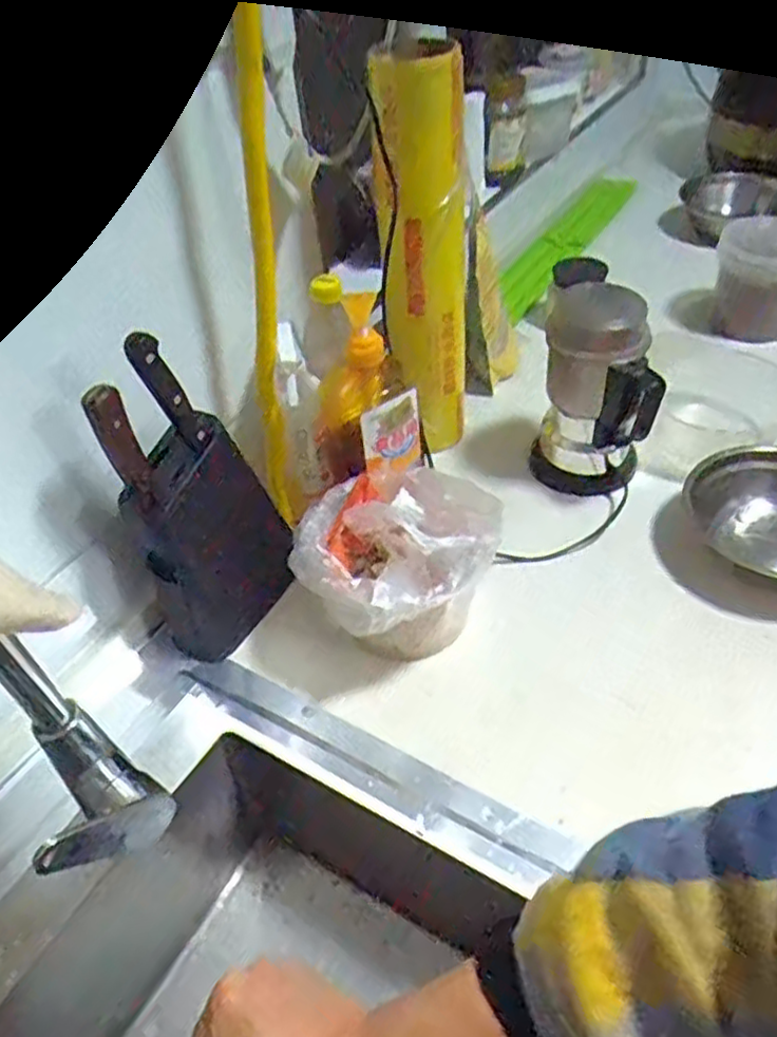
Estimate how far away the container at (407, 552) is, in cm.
68.5
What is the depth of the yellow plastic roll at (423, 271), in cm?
75.6
